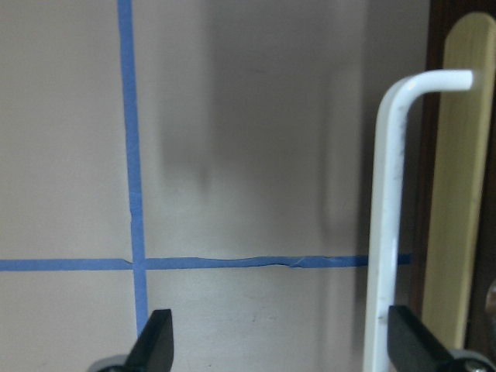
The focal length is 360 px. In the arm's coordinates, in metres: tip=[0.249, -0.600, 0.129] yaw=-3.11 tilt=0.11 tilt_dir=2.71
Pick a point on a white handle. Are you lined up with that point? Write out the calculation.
White handle: pixel (385, 233)
Going straight down, the gripper lands at: (248, 228)
Offset right in the image ~ 0.056 m
Offset up in the image ~ 0.031 m
Image right, in the arm's axes = (cos(yaw), sin(yaw)) = (cos(-3.11), sin(-3.11)) = (-1.000, -0.032)
Image up, in the arm's axes = (-sin(yaw), cos(yaw)) = (0.032, -1.000)
Move = offset right * image right + offset up * image up = 0.056 * (-1.000, -0.032) + 0.031 * (0.032, -1.000) = (-0.055, -0.033) m
New position = tip + move = (0.249, -0.600) + (-0.055, -0.033) = (0.194, -0.633) m
Length of the move = sqrt((-0.055)**2 + (-0.033)**2) = 0.064 m
Lined up (within 0.02 m)? 0.064 >= 0.02, so no
